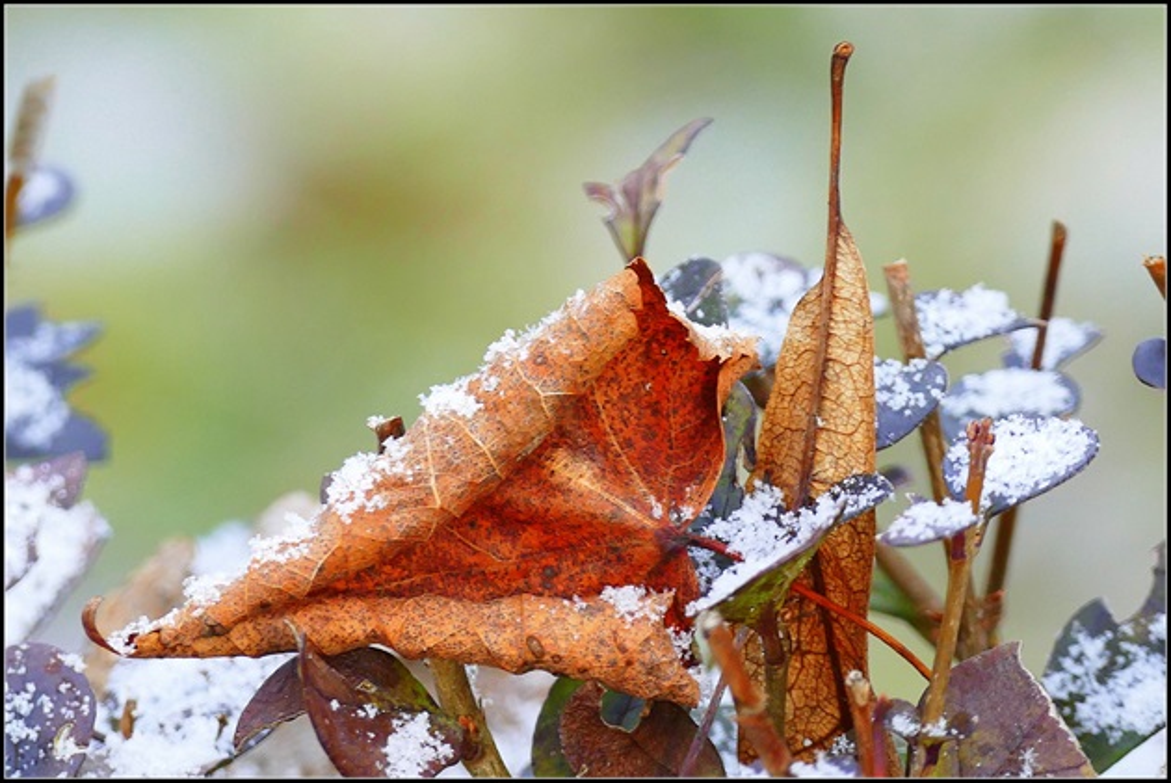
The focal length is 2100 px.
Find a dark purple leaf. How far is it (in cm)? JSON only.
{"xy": [376, 715], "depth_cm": 18.1}
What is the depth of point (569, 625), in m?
0.177
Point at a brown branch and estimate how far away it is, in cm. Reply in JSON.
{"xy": [746, 698], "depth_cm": 15.8}
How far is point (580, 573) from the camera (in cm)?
18.3
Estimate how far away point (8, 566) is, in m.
0.209
